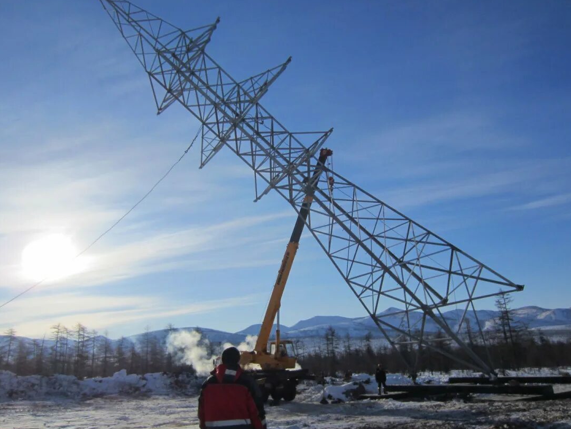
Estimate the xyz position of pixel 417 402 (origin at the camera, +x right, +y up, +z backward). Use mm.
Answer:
(4848, -6894, -17161)

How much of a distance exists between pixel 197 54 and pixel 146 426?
1477 cm

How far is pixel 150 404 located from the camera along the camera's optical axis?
2583cm

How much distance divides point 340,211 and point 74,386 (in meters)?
26.5

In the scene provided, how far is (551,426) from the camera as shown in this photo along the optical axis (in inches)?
400

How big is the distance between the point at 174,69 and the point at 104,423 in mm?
14416

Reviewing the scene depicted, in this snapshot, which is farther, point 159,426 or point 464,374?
point 464,374

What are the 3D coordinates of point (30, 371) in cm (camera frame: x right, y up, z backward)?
(-4231, -2604, -7840)

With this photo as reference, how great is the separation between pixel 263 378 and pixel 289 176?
898 centimetres

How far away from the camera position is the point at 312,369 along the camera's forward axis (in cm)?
5252

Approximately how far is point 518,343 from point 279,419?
1984 inches

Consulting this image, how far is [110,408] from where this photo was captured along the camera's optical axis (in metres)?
24.4

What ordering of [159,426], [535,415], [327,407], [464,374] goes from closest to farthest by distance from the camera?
[535,415]
[159,426]
[327,407]
[464,374]

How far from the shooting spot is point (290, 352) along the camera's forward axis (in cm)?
2795

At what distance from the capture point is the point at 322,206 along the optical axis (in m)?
19.3

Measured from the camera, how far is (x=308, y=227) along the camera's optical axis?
19454mm

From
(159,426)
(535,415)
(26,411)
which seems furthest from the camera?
(26,411)

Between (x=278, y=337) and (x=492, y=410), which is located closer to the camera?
(x=492, y=410)

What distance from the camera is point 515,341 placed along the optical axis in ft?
186

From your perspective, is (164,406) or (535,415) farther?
(164,406)

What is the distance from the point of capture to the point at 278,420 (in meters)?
15.1

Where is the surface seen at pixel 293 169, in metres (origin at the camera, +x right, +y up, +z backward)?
(0.33, 1.90, -19.75)

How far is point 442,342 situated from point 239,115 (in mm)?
12546
